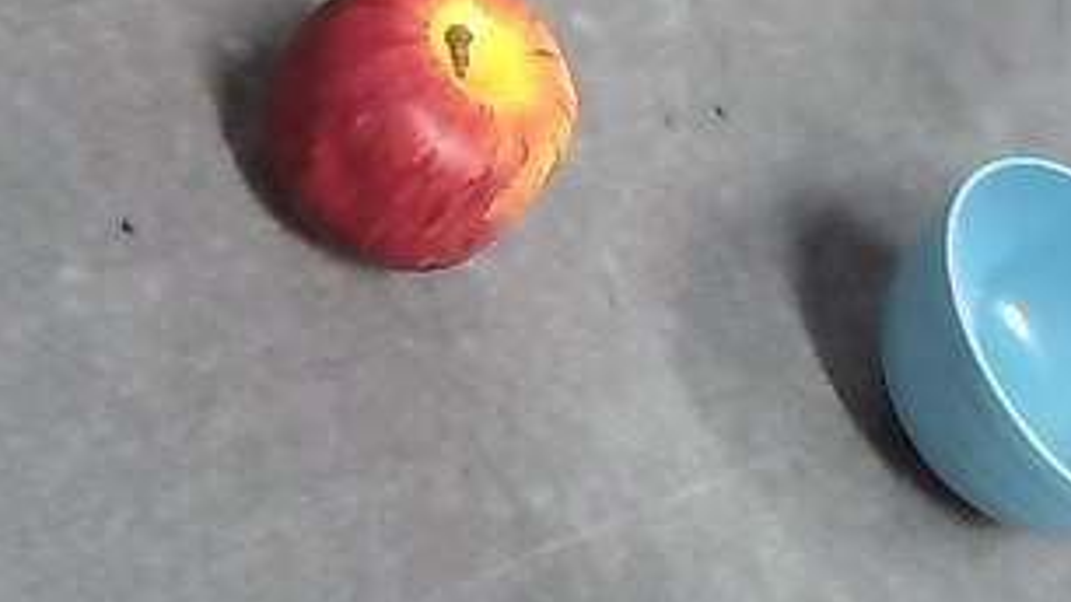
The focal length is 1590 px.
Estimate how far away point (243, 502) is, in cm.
36.7
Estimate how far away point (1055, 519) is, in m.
0.45
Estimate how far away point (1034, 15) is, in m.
0.64
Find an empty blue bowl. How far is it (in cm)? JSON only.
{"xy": [1069, 348], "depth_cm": 52.4}
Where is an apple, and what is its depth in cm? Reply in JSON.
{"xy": [421, 113], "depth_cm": 37.0}
